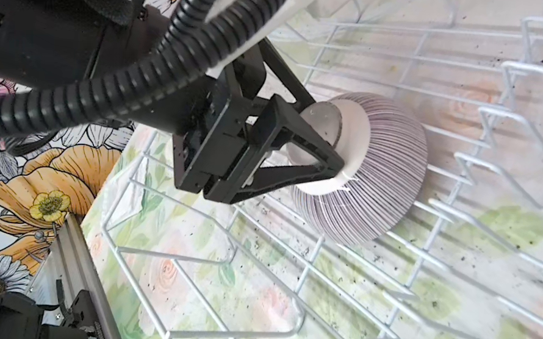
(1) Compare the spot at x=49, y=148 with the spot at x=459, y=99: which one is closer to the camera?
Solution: The spot at x=459, y=99 sits closer.
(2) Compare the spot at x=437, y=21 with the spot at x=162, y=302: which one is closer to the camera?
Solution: The spot at x=437, y=21 sits closer.
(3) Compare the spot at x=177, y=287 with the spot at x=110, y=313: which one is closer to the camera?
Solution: The spot at x=177, y=287 sits closer.
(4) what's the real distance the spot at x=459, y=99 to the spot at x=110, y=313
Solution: 0.488 m
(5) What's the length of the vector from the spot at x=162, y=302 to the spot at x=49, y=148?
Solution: Best guess: 0.395 m.
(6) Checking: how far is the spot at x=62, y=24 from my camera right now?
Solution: 0.179 m, roughly.
